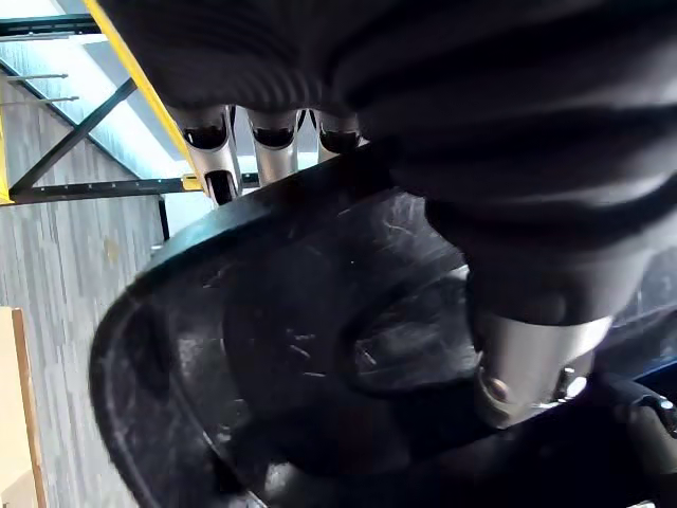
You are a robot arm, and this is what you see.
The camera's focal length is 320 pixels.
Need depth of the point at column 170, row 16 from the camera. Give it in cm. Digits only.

6.5

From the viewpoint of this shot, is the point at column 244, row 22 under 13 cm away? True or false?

true

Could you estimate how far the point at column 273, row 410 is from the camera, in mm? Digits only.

146

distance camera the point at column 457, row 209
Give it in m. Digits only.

0.064

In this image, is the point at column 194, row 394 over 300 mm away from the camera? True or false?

false

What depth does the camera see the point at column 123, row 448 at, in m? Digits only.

0.095

